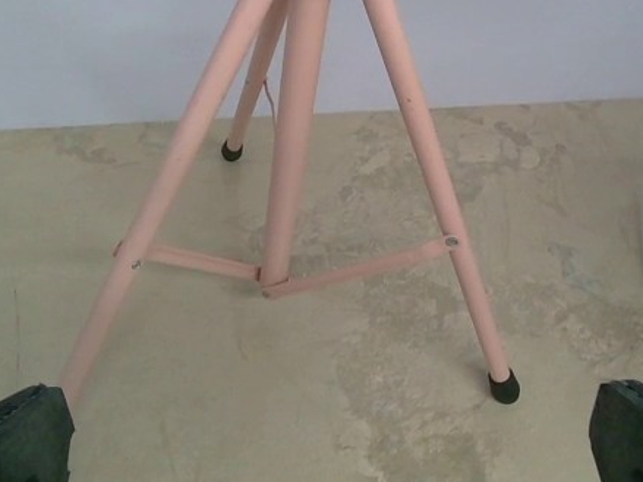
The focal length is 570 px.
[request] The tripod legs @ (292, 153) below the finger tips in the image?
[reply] No
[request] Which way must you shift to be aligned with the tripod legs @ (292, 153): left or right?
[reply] Left
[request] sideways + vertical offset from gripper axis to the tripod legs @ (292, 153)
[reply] Left by 0.020 metres, then down by 0.035 metres
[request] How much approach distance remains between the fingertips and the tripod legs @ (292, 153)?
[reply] Approx. 0.227 metres
